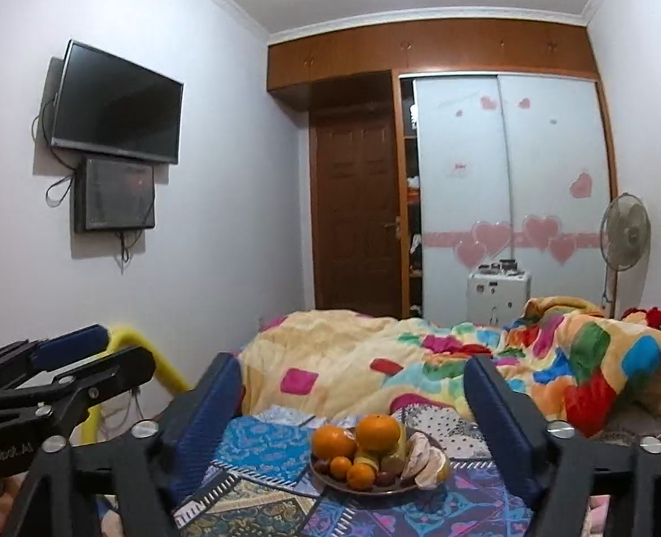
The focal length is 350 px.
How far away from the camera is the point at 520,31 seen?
1.80 metres

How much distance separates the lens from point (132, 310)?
53.79 inches

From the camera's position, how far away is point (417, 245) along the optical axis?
2.33 m

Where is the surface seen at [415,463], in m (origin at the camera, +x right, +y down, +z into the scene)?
(0.104, 0.247, 0.380)

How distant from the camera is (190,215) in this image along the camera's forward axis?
1.77 m

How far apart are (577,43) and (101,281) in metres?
3.25

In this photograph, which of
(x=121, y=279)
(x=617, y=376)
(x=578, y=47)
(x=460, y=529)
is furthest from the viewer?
(x=578, y=47)

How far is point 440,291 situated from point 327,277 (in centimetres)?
119.2

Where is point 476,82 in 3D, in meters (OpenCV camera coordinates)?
(0.998, -1.301, 2.009)

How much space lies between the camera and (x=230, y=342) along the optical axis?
6.913 ft

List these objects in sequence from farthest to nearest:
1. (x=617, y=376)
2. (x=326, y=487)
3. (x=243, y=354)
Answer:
(x=243, y=354)
(x=617, y=376)
(x=326, y=487)

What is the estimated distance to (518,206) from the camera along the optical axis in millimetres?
2010

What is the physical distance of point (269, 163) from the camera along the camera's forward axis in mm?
2611

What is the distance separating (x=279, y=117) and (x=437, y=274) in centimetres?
181.9

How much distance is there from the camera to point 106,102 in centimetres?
106.9

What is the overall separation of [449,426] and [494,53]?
95.53 inches

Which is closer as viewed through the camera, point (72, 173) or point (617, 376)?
point (617, 376)

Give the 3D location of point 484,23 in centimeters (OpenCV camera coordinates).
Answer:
(109.1, -180.2, 187.8)

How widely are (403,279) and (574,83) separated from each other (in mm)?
1926

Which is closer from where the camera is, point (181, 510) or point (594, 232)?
point (181, 510)

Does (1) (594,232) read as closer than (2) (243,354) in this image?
No

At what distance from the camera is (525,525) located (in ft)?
0.88

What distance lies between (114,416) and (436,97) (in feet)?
8.68
